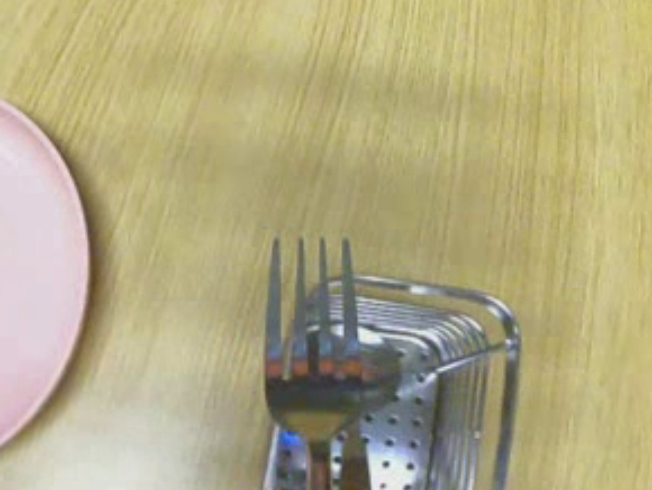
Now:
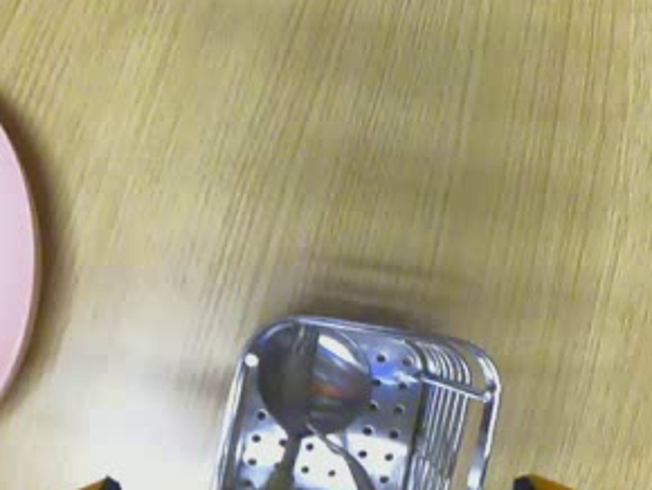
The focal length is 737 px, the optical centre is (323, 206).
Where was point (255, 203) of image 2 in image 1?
[278, 232]
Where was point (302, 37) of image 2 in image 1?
[314, 89]
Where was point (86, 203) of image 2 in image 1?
[126, 227]
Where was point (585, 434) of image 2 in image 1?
[585, 435]
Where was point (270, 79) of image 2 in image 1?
[288, 122]
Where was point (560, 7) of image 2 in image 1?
[535, 61]
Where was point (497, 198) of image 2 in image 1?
[490, 222]
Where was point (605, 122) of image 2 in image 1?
[579, 156]
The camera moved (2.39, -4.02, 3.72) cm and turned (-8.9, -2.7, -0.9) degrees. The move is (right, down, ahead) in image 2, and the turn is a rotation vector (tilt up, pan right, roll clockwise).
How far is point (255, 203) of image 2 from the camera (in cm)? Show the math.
Match in image 1: (278, 232)
Lens distortion: small
With the camera's turn undone = (278, 232) rotated by (8.9, 2.7, 0.9) degrees = (313, 117)
Disparity in y = 117 − 203 = -86 px
Pixels from centre = 117 − 206 = -89 px
Depth = (focal length × move down − pixels from centre × move ahead) ÷ disparity = (737 × (-4.02) − (-89) × 3.72) ÷ (-86) = (-2962.74 − (-331.08)) ÷ (-86) = -2631.66 ÷ (-86) = 30.6 cm
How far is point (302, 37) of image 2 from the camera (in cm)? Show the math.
Match in image 1: (314, 89)
Lens distortion: too large to triangulate
Estimated depth ≈ 32.0 cm
